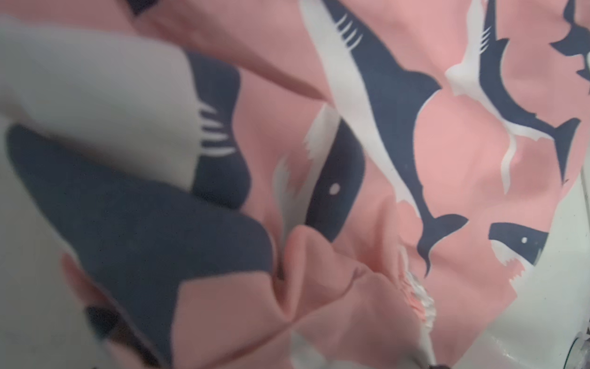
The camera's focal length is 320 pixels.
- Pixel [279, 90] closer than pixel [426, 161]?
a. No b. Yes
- b
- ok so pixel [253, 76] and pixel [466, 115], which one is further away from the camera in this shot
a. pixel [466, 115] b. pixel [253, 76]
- a
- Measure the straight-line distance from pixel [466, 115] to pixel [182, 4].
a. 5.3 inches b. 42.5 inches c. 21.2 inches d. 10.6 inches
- a
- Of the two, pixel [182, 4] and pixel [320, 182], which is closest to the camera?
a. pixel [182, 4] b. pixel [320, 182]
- a
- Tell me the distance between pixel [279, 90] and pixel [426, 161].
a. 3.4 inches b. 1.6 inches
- a
